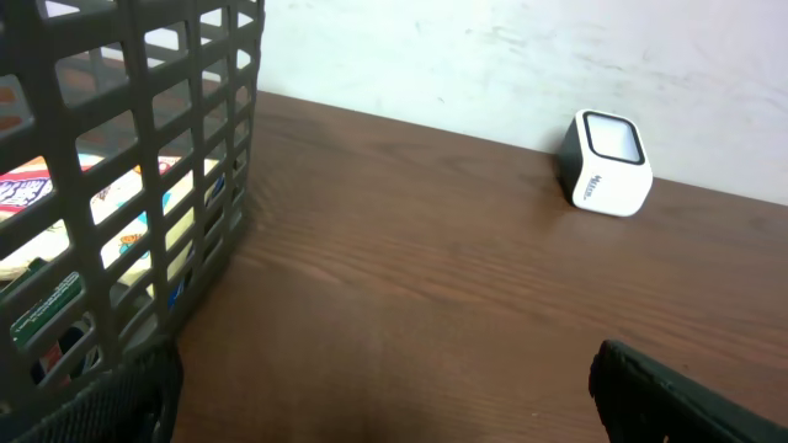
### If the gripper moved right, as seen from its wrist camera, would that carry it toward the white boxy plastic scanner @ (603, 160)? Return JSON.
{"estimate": "yes"}

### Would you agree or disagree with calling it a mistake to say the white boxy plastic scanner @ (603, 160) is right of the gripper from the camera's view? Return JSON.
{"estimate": "disagree"}

